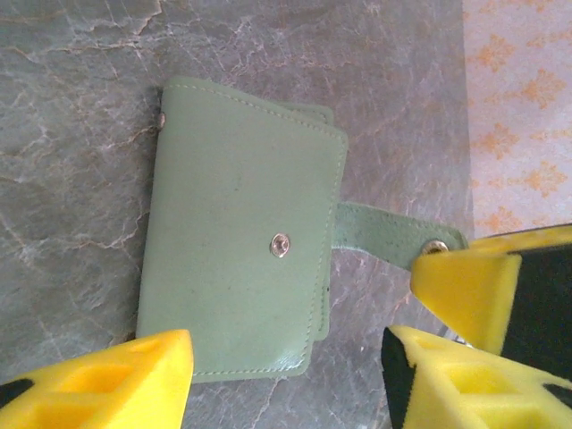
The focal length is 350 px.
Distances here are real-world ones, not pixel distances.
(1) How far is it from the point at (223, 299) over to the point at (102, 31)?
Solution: 4.0 in
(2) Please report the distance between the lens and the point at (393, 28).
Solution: 12.4 in
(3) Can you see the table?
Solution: yes
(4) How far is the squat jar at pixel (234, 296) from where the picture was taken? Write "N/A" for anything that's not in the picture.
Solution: N/A
